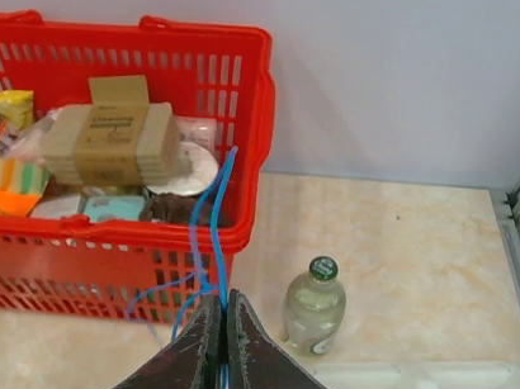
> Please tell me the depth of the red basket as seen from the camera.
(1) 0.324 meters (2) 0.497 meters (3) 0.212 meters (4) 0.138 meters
2
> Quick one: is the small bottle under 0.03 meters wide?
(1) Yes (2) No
2
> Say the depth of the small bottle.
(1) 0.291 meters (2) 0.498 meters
2
